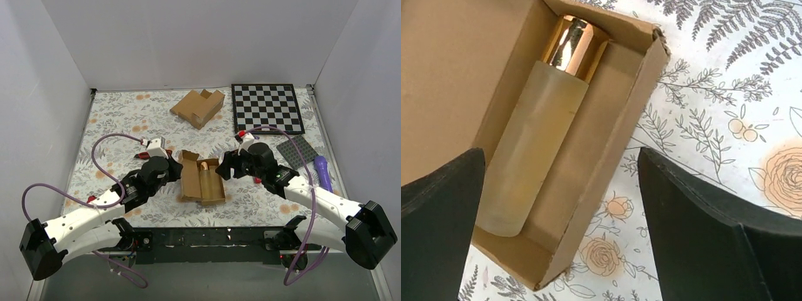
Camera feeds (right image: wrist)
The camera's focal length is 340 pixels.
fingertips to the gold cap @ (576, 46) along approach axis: 10.9 cm
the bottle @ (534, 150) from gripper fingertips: 10.4 cm
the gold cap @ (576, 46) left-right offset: 1.0 cm right
